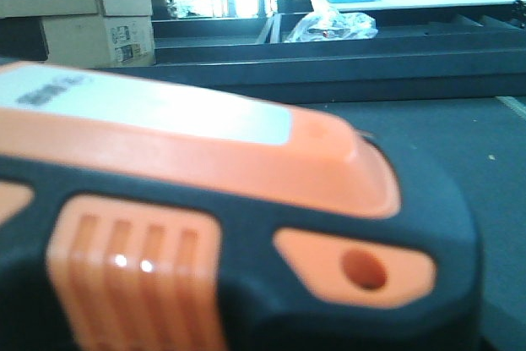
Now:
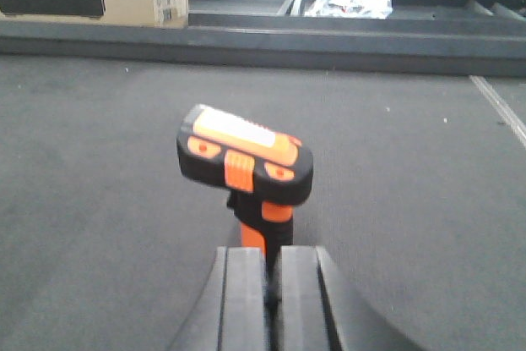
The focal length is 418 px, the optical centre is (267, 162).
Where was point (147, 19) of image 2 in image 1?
[101, 59]
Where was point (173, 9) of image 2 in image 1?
[134, 46]
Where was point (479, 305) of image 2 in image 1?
out of view
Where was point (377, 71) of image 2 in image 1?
[386, 99]
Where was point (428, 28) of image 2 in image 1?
[431, 45]
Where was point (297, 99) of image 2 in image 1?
hidden
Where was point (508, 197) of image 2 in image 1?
out of view
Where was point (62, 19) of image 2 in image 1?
out of view
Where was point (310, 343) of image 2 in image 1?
out of view
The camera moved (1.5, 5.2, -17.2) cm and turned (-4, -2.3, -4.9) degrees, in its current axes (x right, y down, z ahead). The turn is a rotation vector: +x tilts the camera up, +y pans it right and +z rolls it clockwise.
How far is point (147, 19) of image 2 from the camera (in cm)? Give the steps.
Match in image 1: (101, 59)
Lens distortion: small
Corrected for the turn = (101, 59) rotated by (4, 2.3, 4.9) degrees = (128, 16)
Parallax in x = 128 - 147 = -19 px
Pixels from centre = 128 - 267 = -139 px
Depth = (focal length × move right - pixels from centre × move ahead) / parallax = (418 × 1.5 - (-139) × (-17.2)) / (-19) = (627 - 2390.8) / (-19) = -1763.8 / (-19) = 92.8 cm
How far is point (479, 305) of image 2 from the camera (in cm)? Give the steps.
Match in image 1: out of view, so can't triangulate
Depth ≈ 39.4 cm
